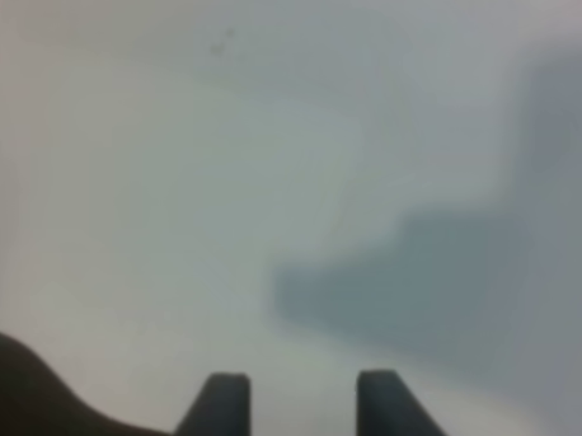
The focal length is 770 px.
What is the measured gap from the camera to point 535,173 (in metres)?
0.327

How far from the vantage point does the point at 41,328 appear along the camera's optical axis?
0.314 metres

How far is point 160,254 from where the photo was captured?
0.318 meters

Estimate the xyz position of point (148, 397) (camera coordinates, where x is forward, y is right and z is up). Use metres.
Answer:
(0.312, -0.057, -0.072)

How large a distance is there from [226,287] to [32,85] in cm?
11.7

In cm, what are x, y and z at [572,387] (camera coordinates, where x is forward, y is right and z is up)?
(31.9, 11.4, -6.8)

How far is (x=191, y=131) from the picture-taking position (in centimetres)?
32.3

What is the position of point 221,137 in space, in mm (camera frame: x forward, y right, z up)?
(323, -29, 34)

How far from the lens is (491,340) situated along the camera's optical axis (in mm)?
320

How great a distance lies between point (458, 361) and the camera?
1.046 ft

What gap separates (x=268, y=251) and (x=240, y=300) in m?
0.023

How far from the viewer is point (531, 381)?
31.9cm

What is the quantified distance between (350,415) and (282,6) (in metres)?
0.172

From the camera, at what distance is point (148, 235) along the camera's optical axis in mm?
318

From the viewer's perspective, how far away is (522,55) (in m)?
0.331

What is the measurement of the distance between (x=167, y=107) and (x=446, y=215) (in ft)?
0.410

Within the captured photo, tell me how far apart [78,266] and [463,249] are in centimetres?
15.8

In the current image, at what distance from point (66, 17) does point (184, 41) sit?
5.0 centimetres
